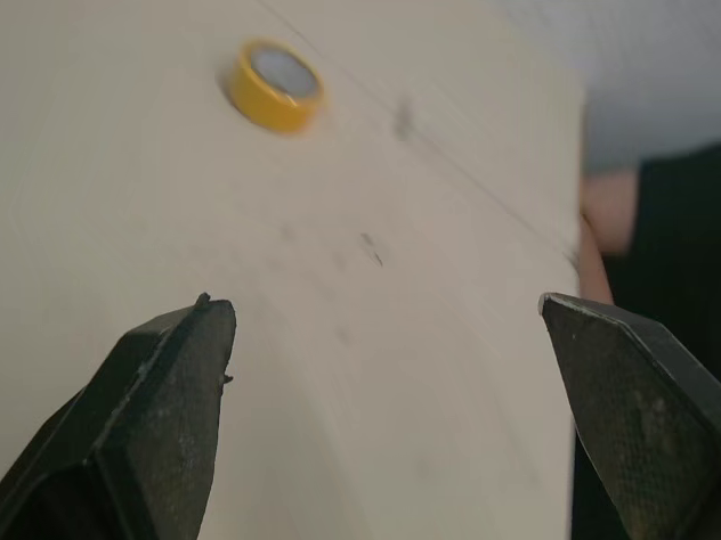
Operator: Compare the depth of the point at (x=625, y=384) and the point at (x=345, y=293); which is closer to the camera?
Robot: The point at (x=625, y=384).
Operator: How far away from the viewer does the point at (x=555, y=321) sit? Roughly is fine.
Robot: About 10 centimeters.
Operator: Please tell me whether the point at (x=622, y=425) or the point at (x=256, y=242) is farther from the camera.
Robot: The point at (x=256, y=242).
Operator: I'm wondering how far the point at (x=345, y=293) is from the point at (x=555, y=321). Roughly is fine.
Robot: About 11 centimeters.
